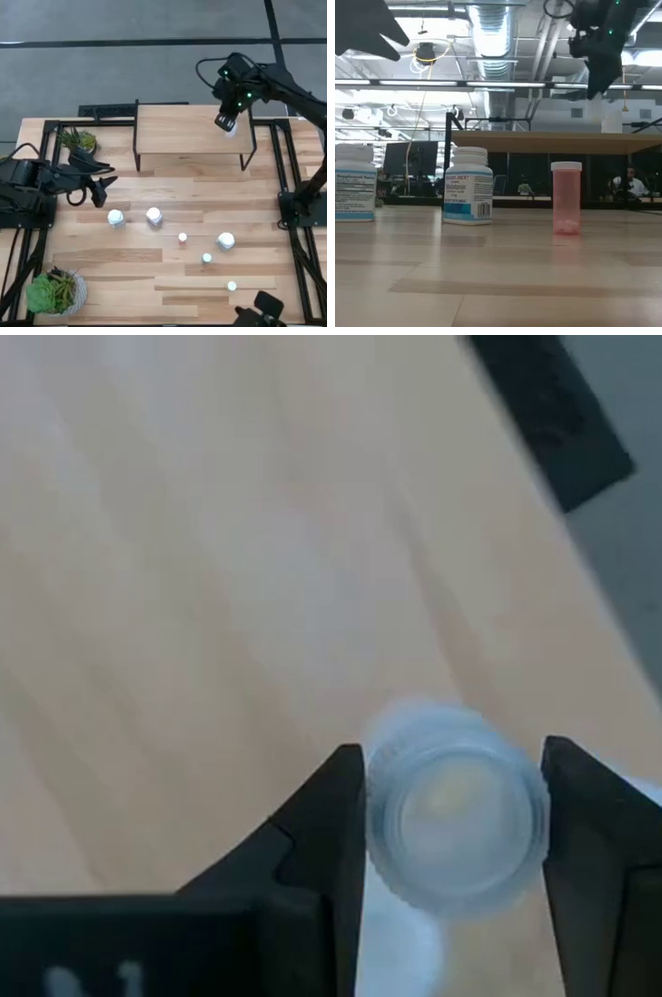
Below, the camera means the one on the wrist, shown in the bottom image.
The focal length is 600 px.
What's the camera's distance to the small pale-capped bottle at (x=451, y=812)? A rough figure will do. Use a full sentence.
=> The depth of the small pale-capped bottle at (x=451, y=812) is 9 cm.
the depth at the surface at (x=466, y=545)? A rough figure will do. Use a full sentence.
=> The distance between the lens and the surface at (x=466, y=545) is 21 cm.
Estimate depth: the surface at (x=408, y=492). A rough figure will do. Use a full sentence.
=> The camera is separated from the surface at (x=408, y=492) by 21 cm.
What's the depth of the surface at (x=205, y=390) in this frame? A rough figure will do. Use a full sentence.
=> Relative to the camera, the surface at (x=205, y=390) sits at a depth of 21 cm.
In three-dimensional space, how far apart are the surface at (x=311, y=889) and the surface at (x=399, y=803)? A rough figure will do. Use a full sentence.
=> The surface at (x=399, y=803) lies at a distance from the surface at (x=311, y=889) of about 3 cm.
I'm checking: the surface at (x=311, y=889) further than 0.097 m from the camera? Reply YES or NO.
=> NO
